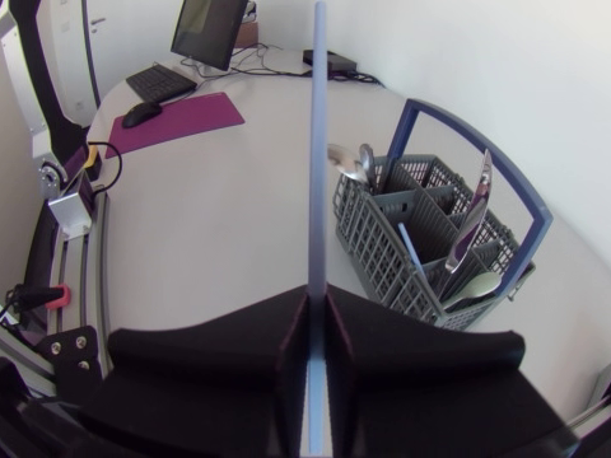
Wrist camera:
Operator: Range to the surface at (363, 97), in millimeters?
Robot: 833 mm
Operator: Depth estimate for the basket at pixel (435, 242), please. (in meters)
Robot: 0.311 m
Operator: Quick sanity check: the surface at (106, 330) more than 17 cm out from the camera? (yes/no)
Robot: yes
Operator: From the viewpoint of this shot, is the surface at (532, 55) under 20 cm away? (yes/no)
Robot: no
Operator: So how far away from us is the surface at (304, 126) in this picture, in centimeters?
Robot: 65.2 cm
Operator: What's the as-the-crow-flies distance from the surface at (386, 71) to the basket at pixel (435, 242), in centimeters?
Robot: 83.3 cm
